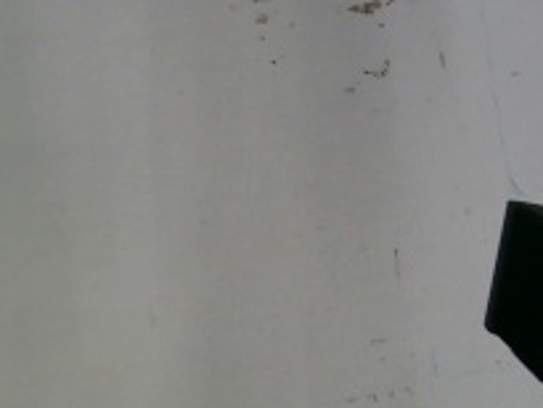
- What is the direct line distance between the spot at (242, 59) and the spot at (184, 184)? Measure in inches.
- Roughly 3 in.
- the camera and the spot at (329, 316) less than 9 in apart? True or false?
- False.
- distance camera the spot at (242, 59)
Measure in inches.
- Roughly 12 in.
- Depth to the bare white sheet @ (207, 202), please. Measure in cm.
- Roughly 29 cm.
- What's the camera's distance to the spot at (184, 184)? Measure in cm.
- Roughly 28 cm.
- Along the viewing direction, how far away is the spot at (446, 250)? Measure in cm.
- Roughly 31 cm.
